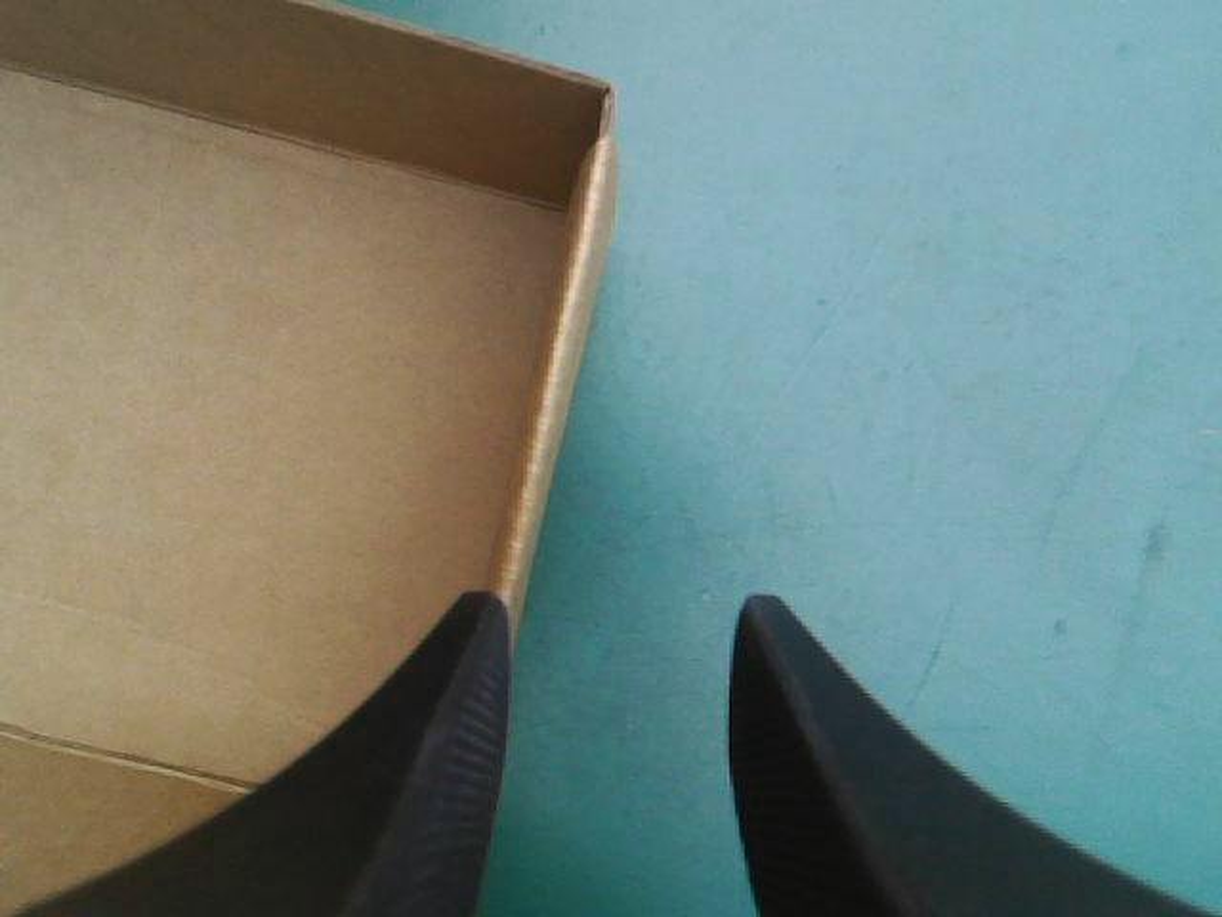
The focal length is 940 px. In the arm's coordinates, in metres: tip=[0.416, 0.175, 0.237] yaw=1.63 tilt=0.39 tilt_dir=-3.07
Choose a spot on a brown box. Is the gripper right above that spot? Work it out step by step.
Brown box: pixel (302, 230)
Going straight down, the gripper lands at: (613, 542)
Offset right in the image: about -0.089 m
Offset up in the image: about 0.086 m
Image right, in the arm's axes = (cos(yaw), sin(yaw)) = (cos(1.63), sin(1.63)) = (-0.059, 0.998)
Image up, in the arm's axes = (-sin(yaw), cos(yaw)) = (-0.998, -0.059)
Move = offset right * image right + offset up * image up = -0.089 * (-0.059, 0.998) + 0.086 * (-0.998, -0.059) = (-0.081, -0.094) m
New position = tip + move = (0.416, 0.175) + (-0.081, -0.094) = (0.335, 0.081) m
Distance to move = sqrt((-0.081)^2 + (-0.094)^2) = 0.124 m
Lined up (within 0.02 m)? 0.124 >= 0.02, so no
